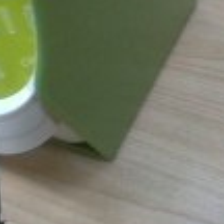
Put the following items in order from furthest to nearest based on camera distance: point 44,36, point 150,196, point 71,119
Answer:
point 150,196 > point 71,119 > point 44,36

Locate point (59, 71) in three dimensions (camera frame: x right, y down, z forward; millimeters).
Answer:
(-16, -12, 137)

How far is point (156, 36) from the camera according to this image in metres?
0.205

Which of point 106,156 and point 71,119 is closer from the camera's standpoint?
point 71,119

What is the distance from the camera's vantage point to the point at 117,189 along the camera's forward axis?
177 millimetres

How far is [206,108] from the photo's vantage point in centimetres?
20.0

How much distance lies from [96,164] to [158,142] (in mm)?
28

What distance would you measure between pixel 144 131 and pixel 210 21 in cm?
8.4

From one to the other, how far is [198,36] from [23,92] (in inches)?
5.19

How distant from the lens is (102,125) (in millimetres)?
173

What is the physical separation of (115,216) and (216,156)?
4.8 cm

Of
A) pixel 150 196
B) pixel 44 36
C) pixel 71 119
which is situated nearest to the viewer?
pixel 44 36

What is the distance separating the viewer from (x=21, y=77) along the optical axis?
13.7cm

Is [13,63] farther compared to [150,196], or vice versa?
[150,196]

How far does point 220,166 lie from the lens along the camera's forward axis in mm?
178

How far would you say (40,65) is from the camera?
12.9 centimetres

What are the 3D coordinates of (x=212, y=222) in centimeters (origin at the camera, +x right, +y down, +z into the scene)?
(3.7, 4.1, 16.2)

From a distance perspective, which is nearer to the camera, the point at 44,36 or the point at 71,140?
the point at 44,36

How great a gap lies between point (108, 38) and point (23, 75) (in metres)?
0.039

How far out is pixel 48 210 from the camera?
0.174m

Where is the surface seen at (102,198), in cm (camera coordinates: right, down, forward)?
(-0.3, 3.4, 17.4)

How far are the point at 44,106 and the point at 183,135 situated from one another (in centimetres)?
7.6

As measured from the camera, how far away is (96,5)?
0.488 feet
